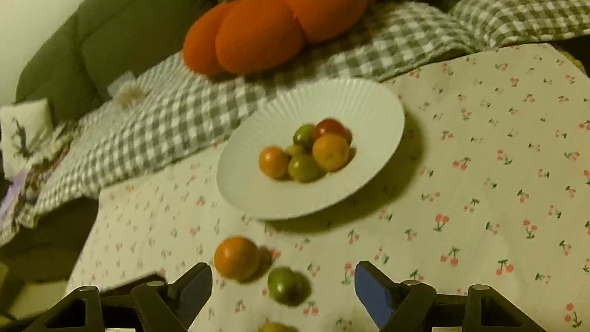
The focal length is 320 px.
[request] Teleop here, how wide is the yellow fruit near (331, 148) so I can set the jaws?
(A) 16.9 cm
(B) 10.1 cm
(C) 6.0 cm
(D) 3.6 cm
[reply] (D)
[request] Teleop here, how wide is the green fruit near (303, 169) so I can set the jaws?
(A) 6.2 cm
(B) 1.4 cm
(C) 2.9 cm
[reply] (C)
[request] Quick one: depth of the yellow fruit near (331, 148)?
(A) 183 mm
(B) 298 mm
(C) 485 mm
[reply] (B)
